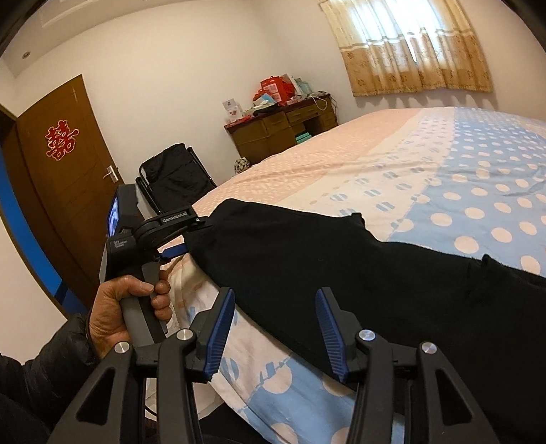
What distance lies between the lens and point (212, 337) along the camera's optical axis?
7.5 cm

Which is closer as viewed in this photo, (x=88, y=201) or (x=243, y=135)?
(x=88, y=201)

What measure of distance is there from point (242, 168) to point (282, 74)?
145.6cm

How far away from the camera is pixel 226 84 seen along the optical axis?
2013 mm

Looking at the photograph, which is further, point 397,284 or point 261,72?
point 261,72

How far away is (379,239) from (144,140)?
2076mm

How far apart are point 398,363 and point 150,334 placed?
0.655 ft

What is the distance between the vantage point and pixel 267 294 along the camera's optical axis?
221mm

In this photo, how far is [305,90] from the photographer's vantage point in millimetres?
2331

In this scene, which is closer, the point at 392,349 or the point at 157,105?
the point at 392,349

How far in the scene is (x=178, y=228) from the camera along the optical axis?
8.69 inches

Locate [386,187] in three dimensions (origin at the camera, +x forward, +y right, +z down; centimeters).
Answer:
(32.6, 18.7, -5.8)

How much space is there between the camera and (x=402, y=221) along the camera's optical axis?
0.242 m

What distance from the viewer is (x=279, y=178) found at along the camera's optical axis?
0.526 metres

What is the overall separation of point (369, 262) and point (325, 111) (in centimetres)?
243.7

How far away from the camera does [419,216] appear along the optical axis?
23.7 cm

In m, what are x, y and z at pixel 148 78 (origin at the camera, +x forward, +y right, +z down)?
(1.527, -1.184, -1.405)

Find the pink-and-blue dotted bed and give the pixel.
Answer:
(485, 176)
